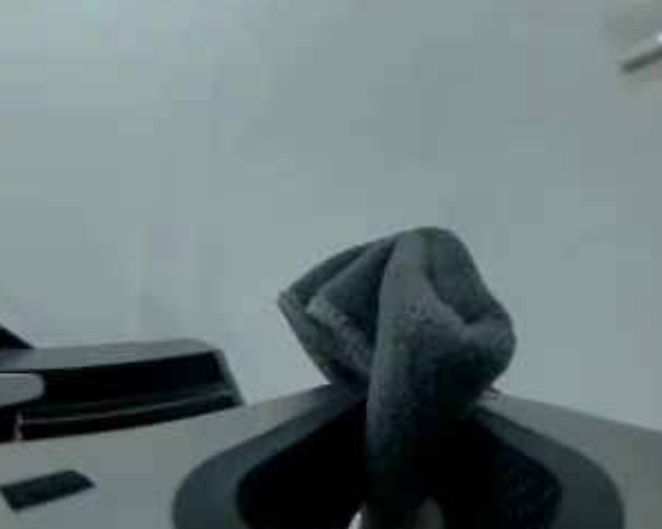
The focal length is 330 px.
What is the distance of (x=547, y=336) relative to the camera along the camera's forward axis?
12.18 inches

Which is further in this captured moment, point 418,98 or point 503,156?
point 418,98

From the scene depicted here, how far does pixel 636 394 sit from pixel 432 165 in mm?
367

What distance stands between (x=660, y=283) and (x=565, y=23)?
291mm

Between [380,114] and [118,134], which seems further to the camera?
[118,134]

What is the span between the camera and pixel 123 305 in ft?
7.667

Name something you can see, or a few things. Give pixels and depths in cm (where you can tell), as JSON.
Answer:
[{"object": "dark grey cloth", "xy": [405, 336]}, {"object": "white wall switch", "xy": [660, 27], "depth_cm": 16.4}]

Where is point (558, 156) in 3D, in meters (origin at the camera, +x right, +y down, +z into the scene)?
(0.231, -0.107, 0.280)

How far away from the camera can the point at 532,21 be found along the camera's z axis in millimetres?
277

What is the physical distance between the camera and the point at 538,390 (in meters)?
0.321

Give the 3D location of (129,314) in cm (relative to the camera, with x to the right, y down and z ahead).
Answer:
(-144.7, 38.2, 235.8)

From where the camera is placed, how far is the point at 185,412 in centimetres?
127.5

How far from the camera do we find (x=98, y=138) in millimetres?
2282

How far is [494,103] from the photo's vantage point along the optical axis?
0.338 m

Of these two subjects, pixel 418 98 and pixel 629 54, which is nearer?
pixel 629 54

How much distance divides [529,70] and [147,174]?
2767 mm

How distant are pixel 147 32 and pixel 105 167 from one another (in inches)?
51.40

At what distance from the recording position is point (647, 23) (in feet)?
0.569
